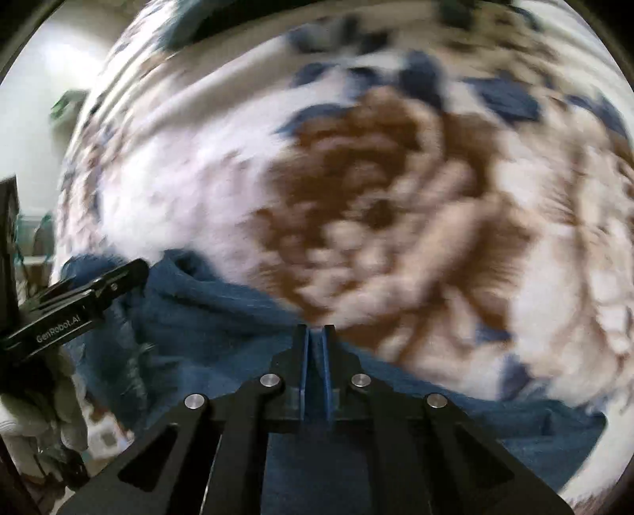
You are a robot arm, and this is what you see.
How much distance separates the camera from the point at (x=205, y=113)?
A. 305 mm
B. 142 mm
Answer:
B
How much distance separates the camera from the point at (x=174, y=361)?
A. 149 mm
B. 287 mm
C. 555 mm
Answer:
A
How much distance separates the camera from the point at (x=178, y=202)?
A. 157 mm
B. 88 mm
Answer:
A
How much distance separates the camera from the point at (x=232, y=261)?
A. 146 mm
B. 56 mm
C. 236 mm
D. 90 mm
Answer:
A
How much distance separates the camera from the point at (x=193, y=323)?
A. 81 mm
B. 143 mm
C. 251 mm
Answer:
B
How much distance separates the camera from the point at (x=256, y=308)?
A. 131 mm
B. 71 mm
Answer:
A
